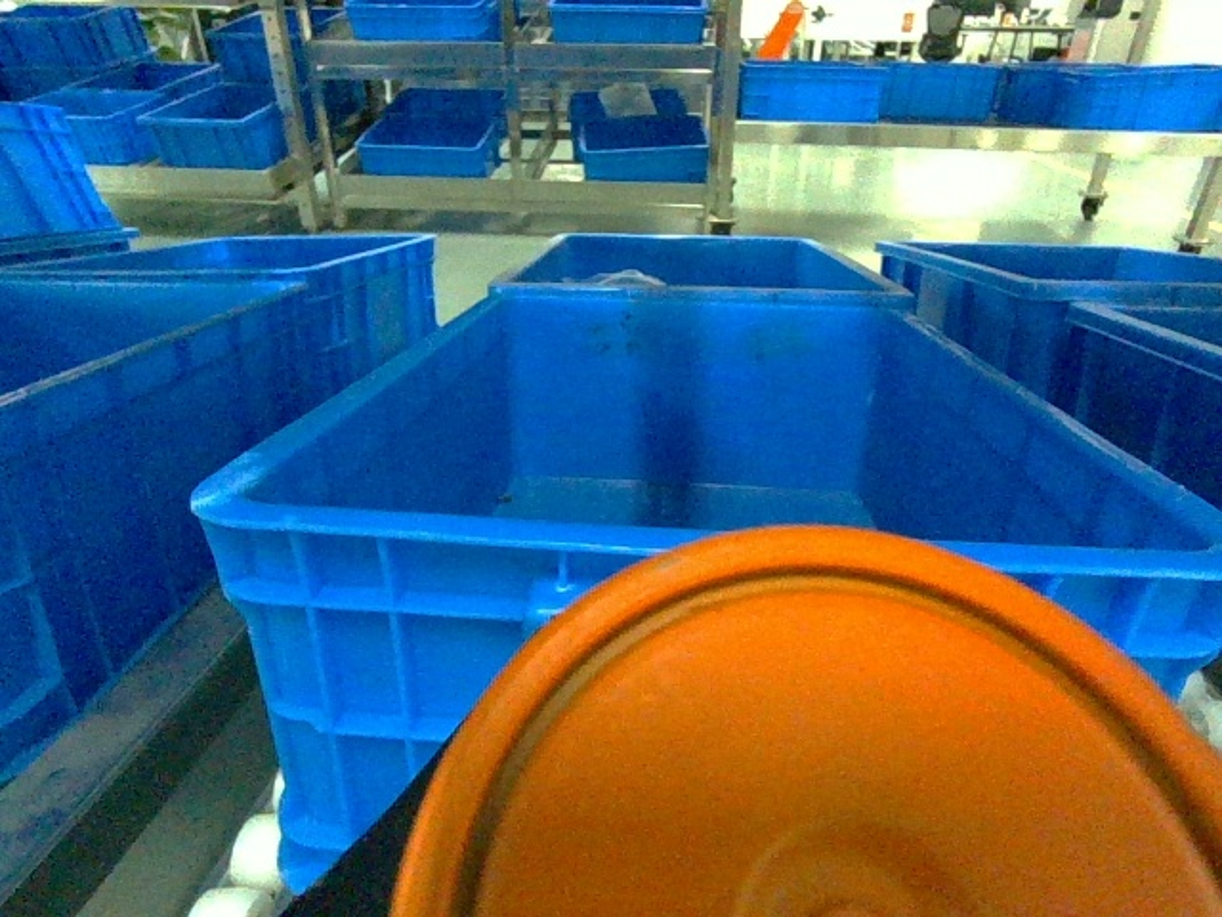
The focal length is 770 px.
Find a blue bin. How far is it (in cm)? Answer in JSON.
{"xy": [722, 421], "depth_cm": 63.3}
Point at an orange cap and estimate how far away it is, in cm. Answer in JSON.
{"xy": [778, 721], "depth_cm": 8.3}
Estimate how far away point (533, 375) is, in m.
0.63
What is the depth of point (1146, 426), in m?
0.53
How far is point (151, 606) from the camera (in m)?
0.43
